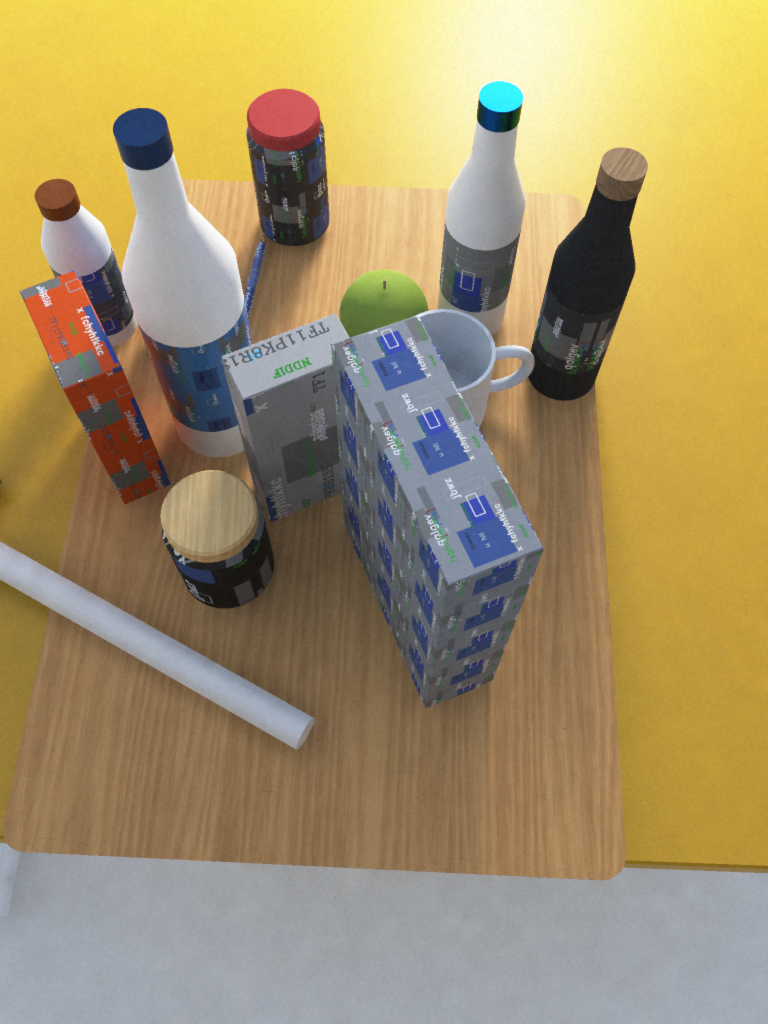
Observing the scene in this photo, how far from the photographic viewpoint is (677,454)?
2.545 ft

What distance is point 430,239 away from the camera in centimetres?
87.5

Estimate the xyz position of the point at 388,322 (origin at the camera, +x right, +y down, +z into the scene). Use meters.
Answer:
(0.004, -0.153, 0.758)

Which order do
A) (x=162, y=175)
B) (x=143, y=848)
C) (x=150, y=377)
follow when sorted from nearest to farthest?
(x=162, y=175)
(x=143, y=848)
(x=150, y=377)

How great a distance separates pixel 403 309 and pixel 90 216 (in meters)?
0.253

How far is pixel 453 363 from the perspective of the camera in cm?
79.7

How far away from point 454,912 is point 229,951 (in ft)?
1.167

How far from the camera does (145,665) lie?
691mm

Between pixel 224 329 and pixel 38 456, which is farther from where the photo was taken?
pixel 38 456

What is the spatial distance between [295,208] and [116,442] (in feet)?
0.935

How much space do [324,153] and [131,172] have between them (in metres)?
0.306

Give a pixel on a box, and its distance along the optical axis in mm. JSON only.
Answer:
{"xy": [428, 510], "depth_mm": 482}

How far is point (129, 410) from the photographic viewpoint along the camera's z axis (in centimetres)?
65.3

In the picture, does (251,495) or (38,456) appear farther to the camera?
(38,456)

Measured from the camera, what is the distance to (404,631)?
64.3cm

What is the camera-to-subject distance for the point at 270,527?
742 millimetres

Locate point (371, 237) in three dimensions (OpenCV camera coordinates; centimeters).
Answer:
(-1.2, -25.7, 87.6)

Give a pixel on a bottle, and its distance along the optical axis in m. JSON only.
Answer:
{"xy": [588, 283], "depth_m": 0.668}

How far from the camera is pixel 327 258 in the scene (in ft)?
2.835
